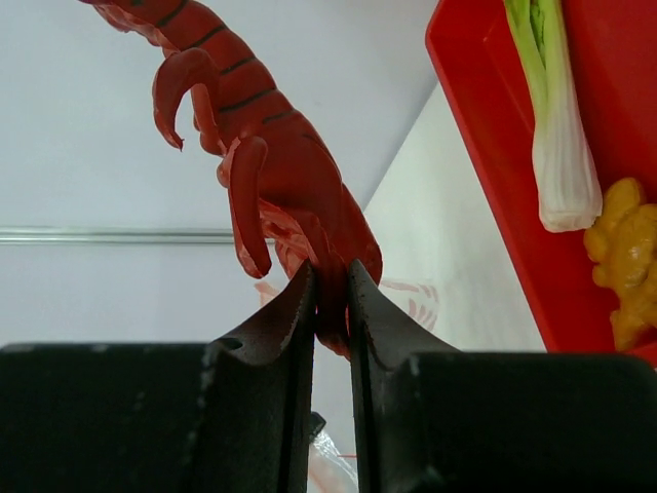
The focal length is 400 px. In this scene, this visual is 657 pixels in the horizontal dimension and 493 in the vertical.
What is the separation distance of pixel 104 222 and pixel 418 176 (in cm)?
71.3

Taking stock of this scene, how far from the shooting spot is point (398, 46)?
56.5 cm

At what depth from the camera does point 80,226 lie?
891 mm

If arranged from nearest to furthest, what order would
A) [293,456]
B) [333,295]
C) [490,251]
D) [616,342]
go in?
[293,456] → [333,295] → [616,342] → [490,251]

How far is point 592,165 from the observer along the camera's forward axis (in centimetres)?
32.4

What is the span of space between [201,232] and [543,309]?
0.809 meters

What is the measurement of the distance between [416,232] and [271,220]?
56.2 centimetres

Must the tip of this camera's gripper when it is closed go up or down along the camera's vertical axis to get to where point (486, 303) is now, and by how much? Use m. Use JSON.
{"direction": "down", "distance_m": 0.080}

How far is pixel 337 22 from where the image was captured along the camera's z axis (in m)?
0.524

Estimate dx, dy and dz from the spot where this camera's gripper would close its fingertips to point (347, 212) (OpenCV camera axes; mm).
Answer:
(4, -24, 9)

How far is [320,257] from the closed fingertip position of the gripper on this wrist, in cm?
1.1

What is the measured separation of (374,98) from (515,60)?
233 millimetres

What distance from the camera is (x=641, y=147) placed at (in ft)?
1.042

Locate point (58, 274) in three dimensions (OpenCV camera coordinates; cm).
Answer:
(-63.7, 10.5, 85.1)

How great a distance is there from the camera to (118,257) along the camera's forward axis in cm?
89.3

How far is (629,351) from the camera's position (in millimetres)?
261

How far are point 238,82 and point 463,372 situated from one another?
0.140 m

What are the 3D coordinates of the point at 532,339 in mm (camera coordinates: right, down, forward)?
(213, 124, 431)

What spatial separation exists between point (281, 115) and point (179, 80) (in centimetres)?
3.7

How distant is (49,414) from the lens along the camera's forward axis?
0.028 metres

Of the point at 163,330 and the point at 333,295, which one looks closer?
the point at 333,295

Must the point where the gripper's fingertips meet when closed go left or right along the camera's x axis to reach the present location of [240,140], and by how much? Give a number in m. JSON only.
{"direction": "left", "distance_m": 0.035}

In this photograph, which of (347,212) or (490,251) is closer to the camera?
(347,212)

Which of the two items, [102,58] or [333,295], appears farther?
[102,58]

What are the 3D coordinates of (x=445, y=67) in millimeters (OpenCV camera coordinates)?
(126, -196, 481)

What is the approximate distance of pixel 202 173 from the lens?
761 millimetres

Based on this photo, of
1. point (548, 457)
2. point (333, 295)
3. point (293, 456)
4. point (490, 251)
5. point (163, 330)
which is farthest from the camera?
point (163, 330)
